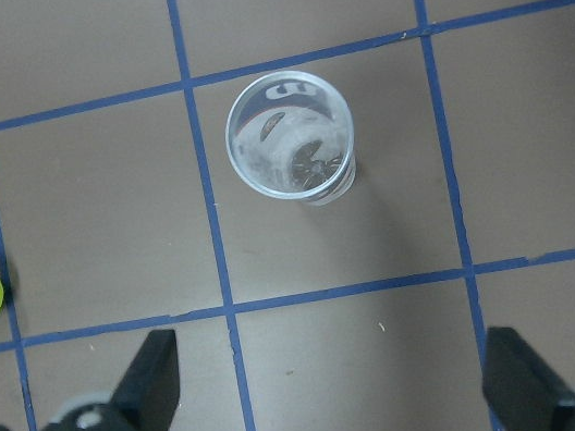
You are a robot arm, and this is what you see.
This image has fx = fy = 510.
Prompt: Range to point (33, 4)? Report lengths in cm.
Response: Depth: 54.9 cm.

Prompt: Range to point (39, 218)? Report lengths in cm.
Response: Depth: 54.9 cm.

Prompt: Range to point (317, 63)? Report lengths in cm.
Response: Depth: 50.8 cm.

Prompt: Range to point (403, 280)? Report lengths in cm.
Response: Depth: 49.7 cm.

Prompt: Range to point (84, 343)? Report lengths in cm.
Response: Depth: 54.3 cm.

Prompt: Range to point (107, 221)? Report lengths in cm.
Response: Depth: 53.9 cm.

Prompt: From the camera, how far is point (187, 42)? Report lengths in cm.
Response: I'd say 52.6 cm.

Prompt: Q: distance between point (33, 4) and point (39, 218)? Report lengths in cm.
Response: Around 23.0 cm.

